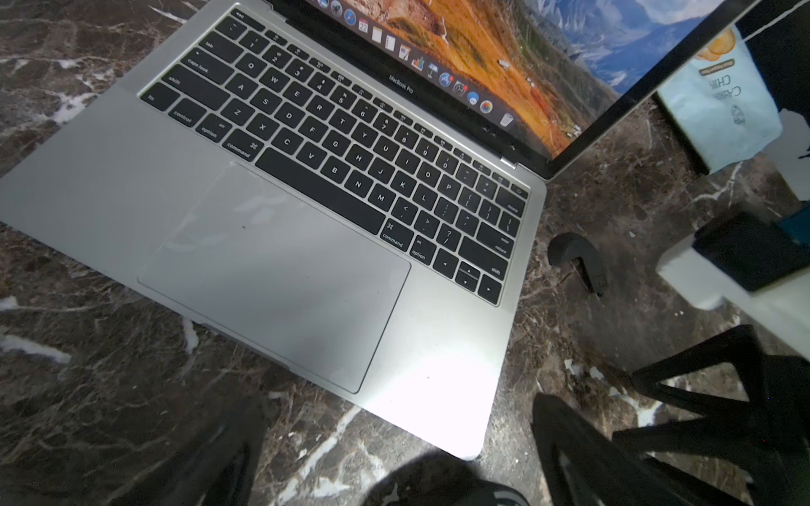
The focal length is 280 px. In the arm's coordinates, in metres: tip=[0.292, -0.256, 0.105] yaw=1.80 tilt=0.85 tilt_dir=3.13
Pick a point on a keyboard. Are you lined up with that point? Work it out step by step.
Keyboard: pixel (263, 99)
Spot straight below the gripper: (360, 383)
Error right in the picture ≈ -0.080 m
Error up in the picture ≈ 0.178 m
Picture right, in the arm's axes = (cos(yaw), sin(yaw)) = (cos(1.80), sin(1.80)) = (-0.227, 0.974)
Picture up, in the arm's axes = (-sin(yaw), cos(yaw)) = (-0.974, -0.227)
Move = error right × picture right + error up × picture up = -0.080 × (-0.227, 0.974) + 0.178 × (-0.974, -0.227) = (-0.155, -0.118) m
Target = tip + move = (0.292, -0.256) + (-0.155, -0.118) = (0.137, -0.374) m
Length of the move = √((-0.155)² + (-0.118)²) = 0.195 m
Lined up (within 0.02 m)? 0.195 ≥ 0.02, so no
